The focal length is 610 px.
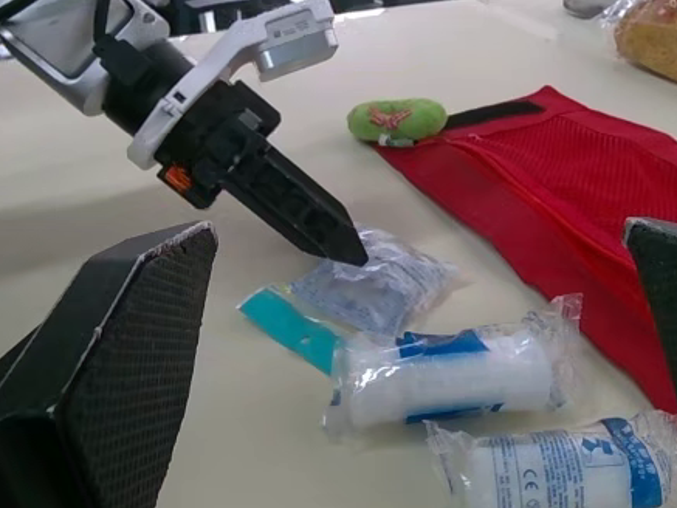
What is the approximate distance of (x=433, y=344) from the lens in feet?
0.850

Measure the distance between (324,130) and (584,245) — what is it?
0.742ft

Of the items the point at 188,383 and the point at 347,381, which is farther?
the point at 347,381

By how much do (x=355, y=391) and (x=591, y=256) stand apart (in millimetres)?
154

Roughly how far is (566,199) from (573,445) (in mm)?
179

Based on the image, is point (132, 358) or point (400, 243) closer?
point (132, 358)

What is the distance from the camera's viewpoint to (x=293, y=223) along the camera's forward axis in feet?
1.043

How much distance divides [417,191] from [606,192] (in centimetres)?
11.8

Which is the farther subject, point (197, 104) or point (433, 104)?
point (433, 104)

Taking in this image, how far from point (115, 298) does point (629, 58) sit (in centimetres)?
61.2

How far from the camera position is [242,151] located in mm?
299

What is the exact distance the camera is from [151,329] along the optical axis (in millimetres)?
76

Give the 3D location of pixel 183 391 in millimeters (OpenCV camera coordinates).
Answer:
(-22, 19, 87)

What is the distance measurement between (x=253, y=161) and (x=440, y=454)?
0.163 m

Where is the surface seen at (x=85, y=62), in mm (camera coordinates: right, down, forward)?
(-123, -93, 291)

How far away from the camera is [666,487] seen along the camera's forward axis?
8.44 inches

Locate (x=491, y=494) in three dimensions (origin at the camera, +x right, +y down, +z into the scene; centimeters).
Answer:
(5.4, 8.4, 21.6)

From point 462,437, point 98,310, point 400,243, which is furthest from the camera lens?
point 400,243

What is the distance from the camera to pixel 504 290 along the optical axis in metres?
0.324

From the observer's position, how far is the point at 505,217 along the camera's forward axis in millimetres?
355

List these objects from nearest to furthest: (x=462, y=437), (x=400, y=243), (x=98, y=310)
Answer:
1. (x=98, y=310)
2. (x=462, y=437)
3. (x=400, y=243)

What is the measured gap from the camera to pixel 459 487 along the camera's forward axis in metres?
0.220

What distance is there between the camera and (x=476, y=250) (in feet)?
1.152
